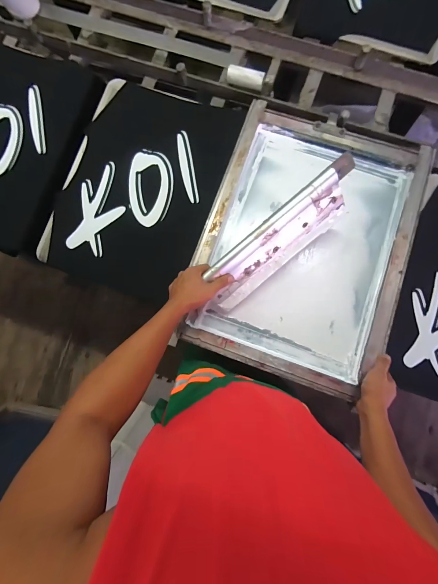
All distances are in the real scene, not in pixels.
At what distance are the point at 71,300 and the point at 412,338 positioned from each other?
1485 millimetres

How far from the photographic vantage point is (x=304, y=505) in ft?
0.757

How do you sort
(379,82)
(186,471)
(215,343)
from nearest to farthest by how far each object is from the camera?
(186,471), (215,343), (379,82)

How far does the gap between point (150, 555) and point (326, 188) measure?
0.556 m

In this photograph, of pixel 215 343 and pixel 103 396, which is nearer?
pixel 103 396

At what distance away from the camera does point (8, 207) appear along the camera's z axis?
2.408ft

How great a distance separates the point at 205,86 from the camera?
28.43 inches

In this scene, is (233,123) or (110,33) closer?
(233,123)

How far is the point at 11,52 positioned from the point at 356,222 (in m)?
1.099

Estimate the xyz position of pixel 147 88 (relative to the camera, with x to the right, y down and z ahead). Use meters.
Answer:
(-0.201, -0.583, 0.716)

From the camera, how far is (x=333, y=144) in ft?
2.120

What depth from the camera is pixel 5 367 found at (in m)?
1.572

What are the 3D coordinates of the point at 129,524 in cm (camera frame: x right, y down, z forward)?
(-6.0, 15.5, 18.5)

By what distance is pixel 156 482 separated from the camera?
222mm

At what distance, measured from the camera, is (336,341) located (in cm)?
61.2

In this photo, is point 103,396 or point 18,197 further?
point 18,197

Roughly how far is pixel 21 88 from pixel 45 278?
0.919 m

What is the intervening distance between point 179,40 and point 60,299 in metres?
1.275

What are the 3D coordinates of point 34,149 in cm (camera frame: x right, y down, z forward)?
(-51.7, -40.6, 72.6)

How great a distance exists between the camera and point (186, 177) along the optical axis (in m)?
0.693

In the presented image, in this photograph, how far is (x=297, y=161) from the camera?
26.61 inches

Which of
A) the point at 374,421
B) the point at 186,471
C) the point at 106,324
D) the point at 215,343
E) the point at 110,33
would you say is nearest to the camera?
the point at 186,471

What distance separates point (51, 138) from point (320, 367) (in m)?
0.944
